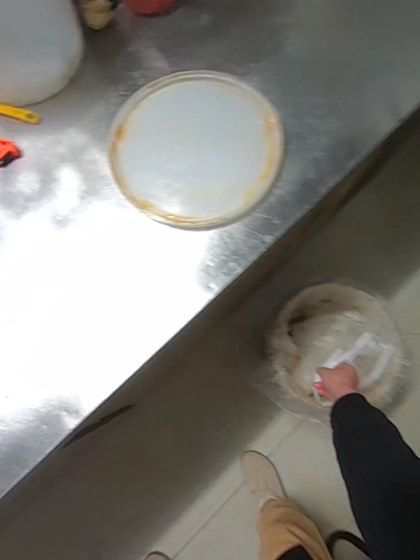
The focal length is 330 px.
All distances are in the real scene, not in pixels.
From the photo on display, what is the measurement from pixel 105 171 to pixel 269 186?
0.690 feet

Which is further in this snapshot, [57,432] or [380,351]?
[380,351]

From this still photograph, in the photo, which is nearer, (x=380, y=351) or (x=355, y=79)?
(x=355, y=79)

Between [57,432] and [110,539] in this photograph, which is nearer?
[57,432]

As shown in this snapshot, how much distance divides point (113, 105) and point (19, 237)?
21.4 centimetres

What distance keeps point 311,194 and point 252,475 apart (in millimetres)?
938

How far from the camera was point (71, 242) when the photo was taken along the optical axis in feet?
1.356

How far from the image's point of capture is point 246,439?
3.723ft

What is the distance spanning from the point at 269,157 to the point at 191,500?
114.5 centimetres

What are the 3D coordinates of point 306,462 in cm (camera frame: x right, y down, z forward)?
(29.8, 56.4, 102.1)

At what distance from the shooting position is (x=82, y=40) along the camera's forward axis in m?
0.460

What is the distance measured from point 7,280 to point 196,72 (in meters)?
0.368

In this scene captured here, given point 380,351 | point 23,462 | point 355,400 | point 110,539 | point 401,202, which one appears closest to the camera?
point 23,462

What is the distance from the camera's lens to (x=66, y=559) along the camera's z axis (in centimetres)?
101.3

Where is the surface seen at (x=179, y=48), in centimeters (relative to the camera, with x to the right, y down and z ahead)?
(-4.4, -32.9, 46.9)

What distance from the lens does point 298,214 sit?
40.7 cm

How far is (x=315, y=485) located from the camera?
39.00 inches

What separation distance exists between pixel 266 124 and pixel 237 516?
116.5 centimetres

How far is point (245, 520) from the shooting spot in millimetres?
1059

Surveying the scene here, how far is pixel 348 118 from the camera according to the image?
441 millimetres

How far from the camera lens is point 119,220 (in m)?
0.416

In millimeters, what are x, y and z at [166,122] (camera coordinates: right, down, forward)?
(-57, -206, 431)

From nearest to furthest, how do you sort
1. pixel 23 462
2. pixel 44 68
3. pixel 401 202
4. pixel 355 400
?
pixel 23 462, pixel 44 68, pixel 355 400, pixel 401 202
